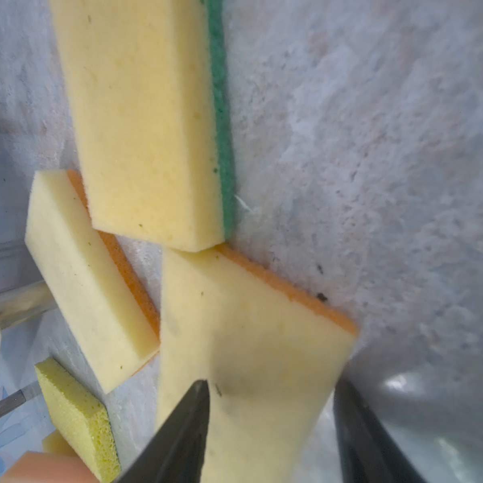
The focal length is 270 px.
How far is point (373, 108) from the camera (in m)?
0.07
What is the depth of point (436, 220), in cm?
6.8
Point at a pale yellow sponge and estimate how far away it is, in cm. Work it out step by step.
Location: (105, 304)
Edge pixels: (35, 175), (139, 368)
Size in the image = sqrt((139 - 35)^2 + (368 - 175)^2) = 219 px
True size ≈ 11.6 cm
Depth = focal length * true size / size in the image = 270 * 11.6 / 219 = 14.3 cm
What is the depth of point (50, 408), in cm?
30.0
